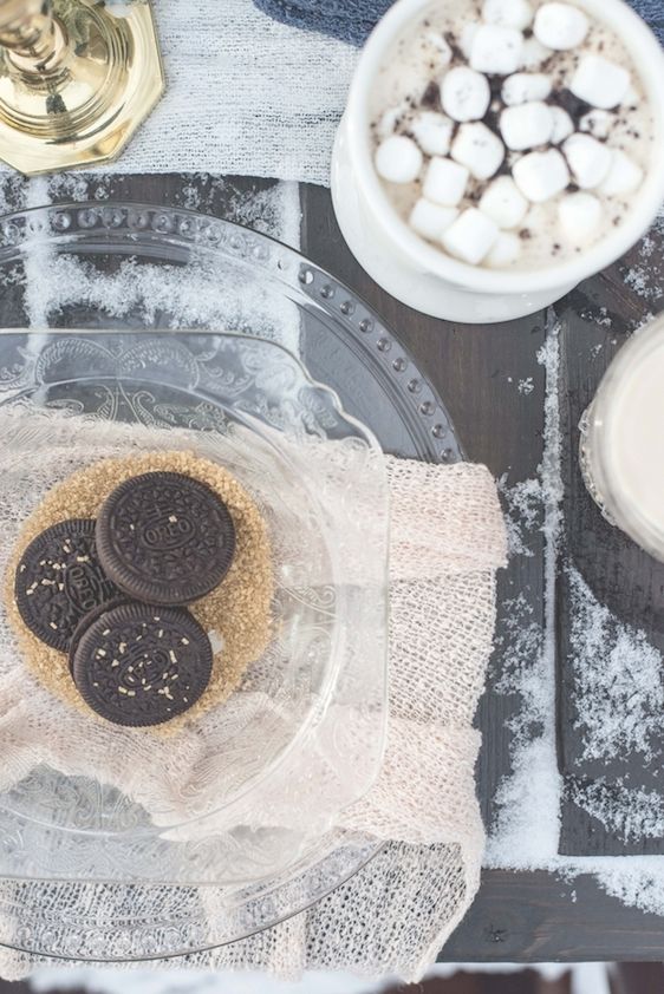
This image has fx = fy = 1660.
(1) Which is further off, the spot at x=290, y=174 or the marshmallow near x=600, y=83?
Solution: the spot at x=290, y=174
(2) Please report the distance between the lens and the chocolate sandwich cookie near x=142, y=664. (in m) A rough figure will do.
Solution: roughly 0.51 metres
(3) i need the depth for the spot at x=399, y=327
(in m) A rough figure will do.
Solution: roughly 0.55 metres
